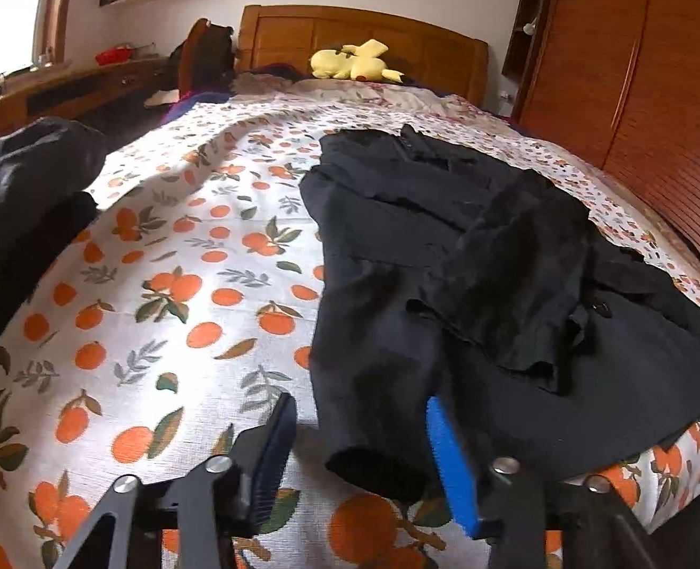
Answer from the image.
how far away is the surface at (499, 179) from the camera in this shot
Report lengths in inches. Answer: 20.6
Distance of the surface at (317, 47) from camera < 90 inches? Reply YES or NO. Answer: YES.
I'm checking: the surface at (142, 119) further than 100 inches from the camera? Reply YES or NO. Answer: NO.
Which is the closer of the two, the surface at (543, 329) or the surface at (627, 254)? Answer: surface at (543, 329)
